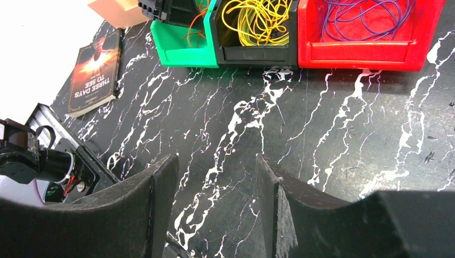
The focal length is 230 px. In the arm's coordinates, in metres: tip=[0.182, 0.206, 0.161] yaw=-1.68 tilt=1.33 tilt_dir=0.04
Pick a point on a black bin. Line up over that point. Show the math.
Black bin: at (268, 56)
Going straight down, the gripper lands at: (283, 192)
Gap right in the image ~ 0.009 m (as if seen from straight overhead; perspective puts the point's pixel left of the landing spot)
Gap up in the image ~ 0.165 m
Image right, in the arm's axes = (cos(yaw), sin(yaw)) = (cos(-1.68), sin(-1.68)) = (-0.109, -0.994)
Image up, in the arm's axes = (-sin(yaw), cos(yaw)) = (0.994, -0.109)
Move = gap right * image right + gap up * image up = 0.009 * (-0.109, -0.994) + 0.165 * (0.994, -0.109) = (0.163, -0.027) m
Goal = tip + move = (0.182, 0.206) + (0.163, -0.027) = (0.345, 0.179) m
Length of the move = sqrt(0.163**2 + (-0.027)**2) = 0.165 m
Already lined up (within 0.02 m)? 0.165 >= 0.02, so no
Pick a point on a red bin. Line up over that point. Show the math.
Red bin: at (397, 55)
Going straight down, the gripper lands at: (283, 192)
Gap right in the image ~ 0.137 m
Gap up in the image ~ 0.114 m
Image right, in the arm's axes = (cos(yaw), sin(yaw)) = (cos(-1.68), sin(-1.68)) = (-0.109, -0.994)
Image up, in the arm's axes = (-sin(yaw), cos(yaw)) = (0.994, -0.109)
Move = gap right * image right + gap up * image up = 0.137 * (-0.109, -0.994) + 0.114 * (0.994, -0.109) = (0.098, -0.149) m
Goal = tip + move = (0.182, 0.206) + (0.098, -0.149) = (0.280, 0.057) m
Length of the move = sqrt(0.098**2 + (-0.149)**2) = 0.178 m
Already lined up (within 0.02 m)? 0.178 >= 0.02, so no
